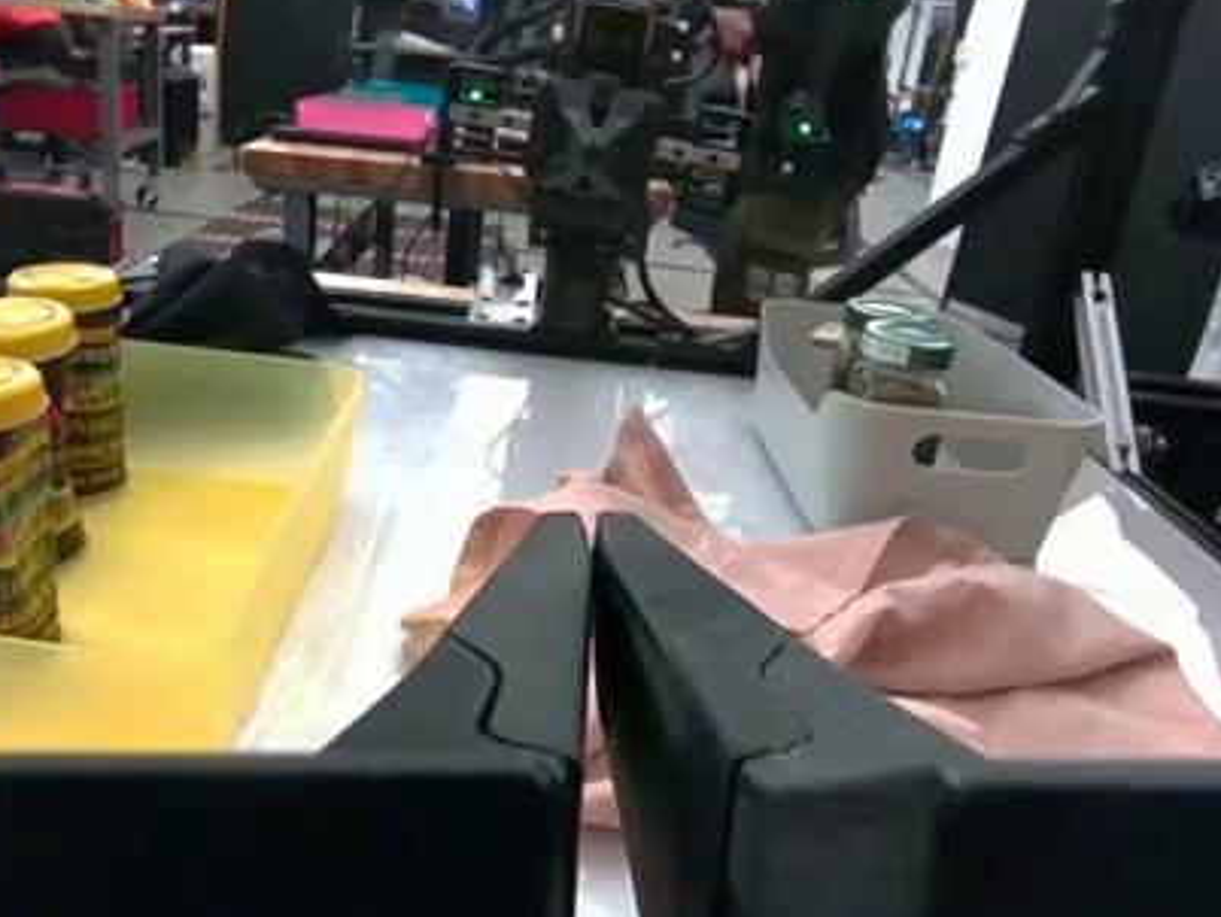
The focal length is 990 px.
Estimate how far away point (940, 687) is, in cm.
38.6
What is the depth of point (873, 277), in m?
0.744
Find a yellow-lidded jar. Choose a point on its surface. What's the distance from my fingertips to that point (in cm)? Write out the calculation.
Where the fingertips would meet: pixel (595, 563), depth ≈ 11.0 cm
Yellow-lidded jar: pixel (89, 286), depth ≈ 45.8 cm
Ahead = object depth - fingertip depth = 45.8 - 11.0 = 34.8 cm
Right of the fingertips ≈ -20.4 cm
Down from the fingertips ≈ -6.8 cm
Total distance = √(ahead² + right² + down²) = √(34.8² + (-20.4)² + (-6.8)²) = 40.9 cm
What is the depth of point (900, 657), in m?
0.386
